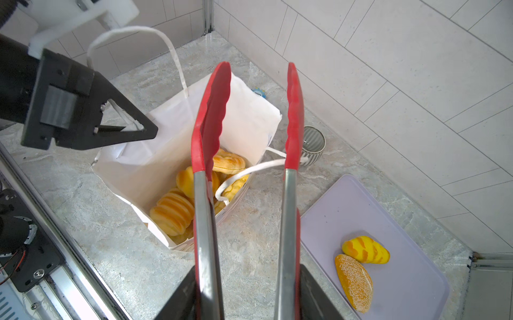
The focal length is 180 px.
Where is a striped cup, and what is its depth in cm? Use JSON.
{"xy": [312, 144], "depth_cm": 52.0}
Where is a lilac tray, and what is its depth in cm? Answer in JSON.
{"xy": [402, 276], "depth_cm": 46.9}
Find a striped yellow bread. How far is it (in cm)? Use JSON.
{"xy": [365, 253], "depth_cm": 43.6}
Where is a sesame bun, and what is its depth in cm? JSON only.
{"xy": [353, 281], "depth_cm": 39.5}
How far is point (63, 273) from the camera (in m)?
0.350
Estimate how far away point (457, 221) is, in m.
0.540
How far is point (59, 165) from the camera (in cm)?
42.5
